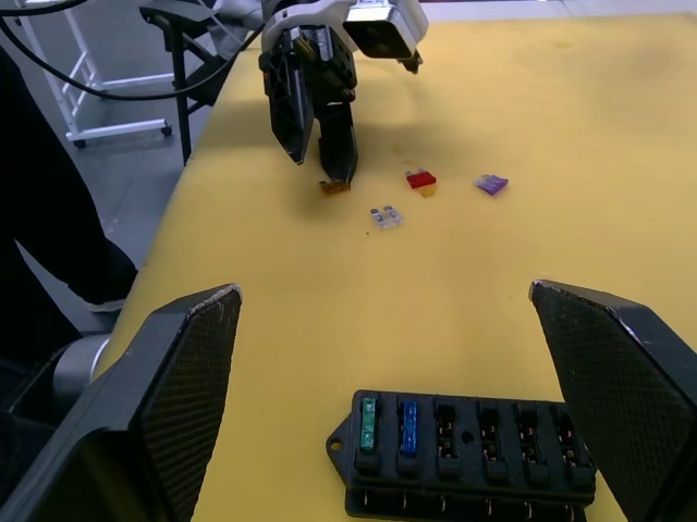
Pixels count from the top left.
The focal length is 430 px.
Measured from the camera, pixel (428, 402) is 17.5 cm away.
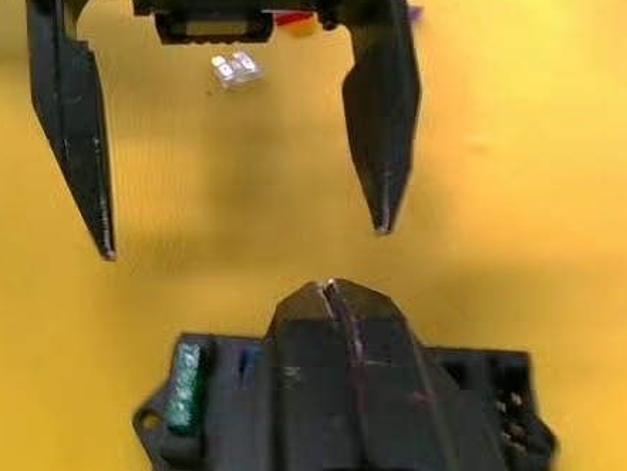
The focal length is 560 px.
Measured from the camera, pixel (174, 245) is 18.5 cm away.
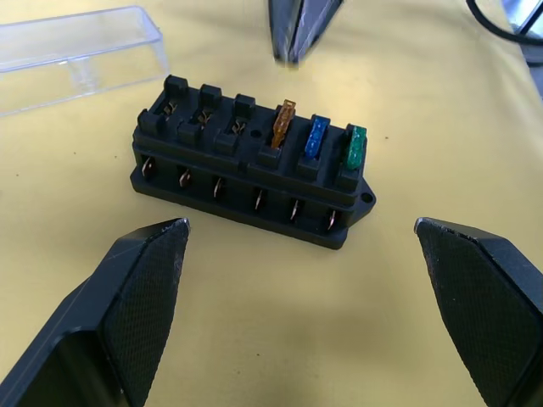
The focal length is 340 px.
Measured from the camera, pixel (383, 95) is 20.4 cm away.
